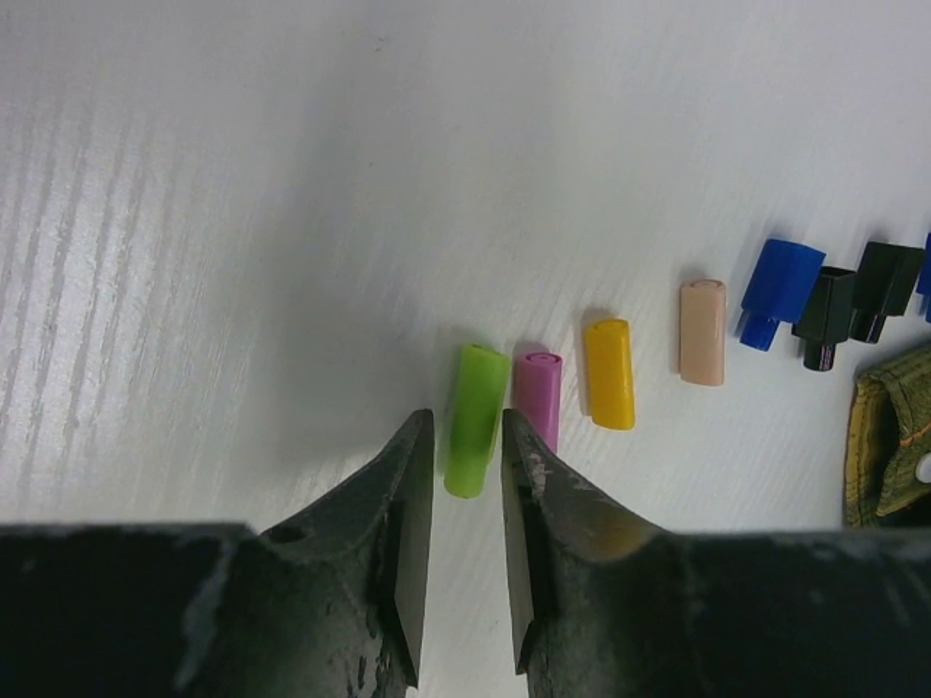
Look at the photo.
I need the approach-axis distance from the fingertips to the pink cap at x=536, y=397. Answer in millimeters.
6 millimetres
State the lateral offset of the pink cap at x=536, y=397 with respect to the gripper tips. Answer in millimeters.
Right by 19 millimetres
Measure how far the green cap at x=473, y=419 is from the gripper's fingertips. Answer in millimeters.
5 millimetres
